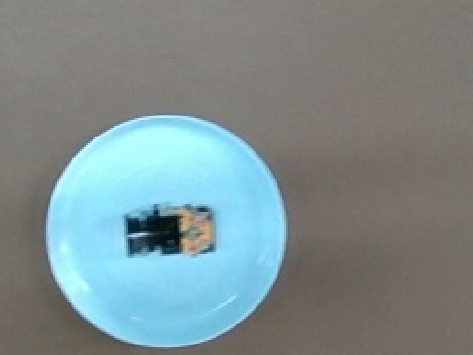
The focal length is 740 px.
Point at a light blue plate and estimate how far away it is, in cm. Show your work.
Location: (153, 300)
Edges: (46, 230), (285, 230)
Size in the image = 285 - 46 = 239 px
Real size: about 18.5 cm
Depth = focal length * real size / size in the image = 740 * 18.5 / 239 = 57.3 cm
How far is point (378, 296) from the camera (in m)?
0.60
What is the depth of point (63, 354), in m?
0.60
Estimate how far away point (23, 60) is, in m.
0.57
